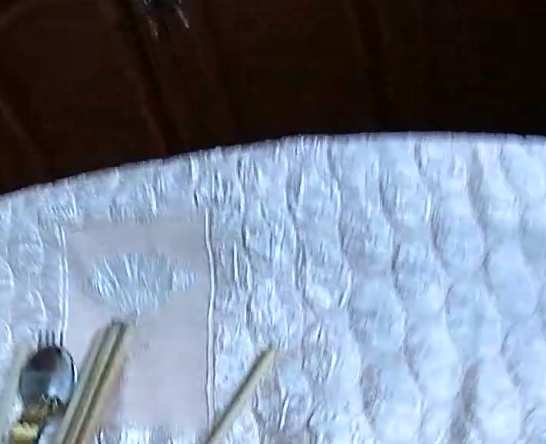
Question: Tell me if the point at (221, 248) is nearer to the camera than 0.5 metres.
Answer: Yes

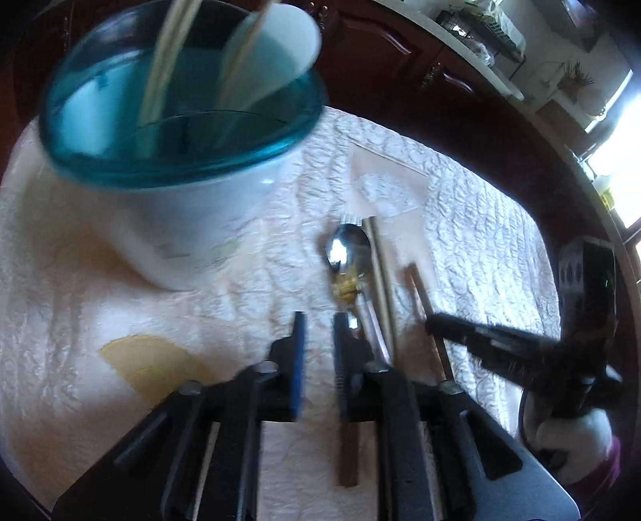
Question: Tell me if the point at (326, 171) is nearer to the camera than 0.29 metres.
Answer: Yes

